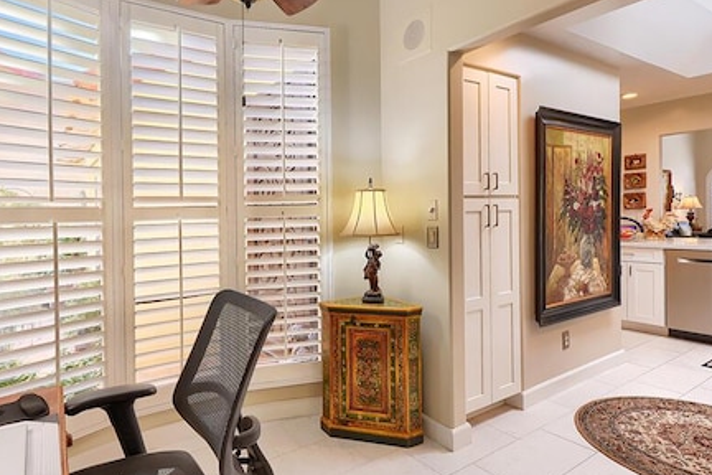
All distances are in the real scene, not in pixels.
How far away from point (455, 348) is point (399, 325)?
34 centimetres

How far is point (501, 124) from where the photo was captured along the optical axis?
304 cm

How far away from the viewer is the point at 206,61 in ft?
8.28

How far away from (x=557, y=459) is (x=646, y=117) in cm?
478

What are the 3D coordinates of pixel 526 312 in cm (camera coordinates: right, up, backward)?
(116, -51, -325)

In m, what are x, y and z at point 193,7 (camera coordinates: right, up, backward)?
(-0.97, 1.37, -2.49)

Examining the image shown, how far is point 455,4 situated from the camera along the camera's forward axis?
2436mm

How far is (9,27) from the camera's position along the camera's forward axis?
5.95 feet

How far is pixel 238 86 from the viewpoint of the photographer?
2.63 meters

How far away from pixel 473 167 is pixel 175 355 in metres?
2.15

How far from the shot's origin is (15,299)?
190 cm

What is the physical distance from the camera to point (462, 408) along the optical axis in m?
2.74

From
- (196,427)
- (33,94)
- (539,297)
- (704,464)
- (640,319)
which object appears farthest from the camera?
(640,319)

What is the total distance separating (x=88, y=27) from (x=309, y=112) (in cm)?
132

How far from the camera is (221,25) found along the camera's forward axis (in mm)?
2584

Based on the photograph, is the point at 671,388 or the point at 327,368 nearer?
the point at 327,368

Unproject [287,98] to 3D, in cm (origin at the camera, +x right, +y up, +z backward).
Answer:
(-45, 89, -276)

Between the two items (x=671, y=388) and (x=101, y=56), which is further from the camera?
(x=671, y=388)

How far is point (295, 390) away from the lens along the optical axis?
3.02 m

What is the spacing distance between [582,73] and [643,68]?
32.7 inches

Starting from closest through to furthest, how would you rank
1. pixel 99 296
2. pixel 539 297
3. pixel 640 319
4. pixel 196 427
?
pixel 196 427
pixel 99 296
pixel 539 297
pixel 640 319

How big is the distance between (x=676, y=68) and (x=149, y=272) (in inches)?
182
